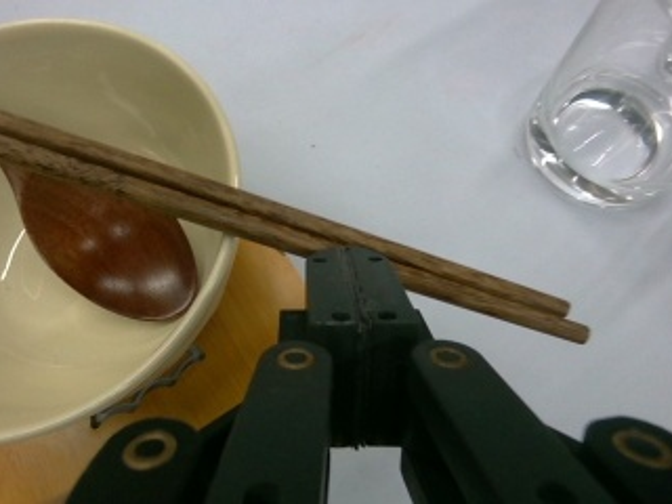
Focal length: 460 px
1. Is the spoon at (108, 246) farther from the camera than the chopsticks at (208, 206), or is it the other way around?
The spoon
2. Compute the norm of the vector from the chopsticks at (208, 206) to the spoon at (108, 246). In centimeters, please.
Around 6.6 cm
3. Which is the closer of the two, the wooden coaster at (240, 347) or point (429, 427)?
Point (429, 427)
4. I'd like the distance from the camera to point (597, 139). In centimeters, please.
Around 20.0 cm
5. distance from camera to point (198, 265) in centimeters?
Around 16.3 cm
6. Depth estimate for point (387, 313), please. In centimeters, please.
Around 8.2 cm
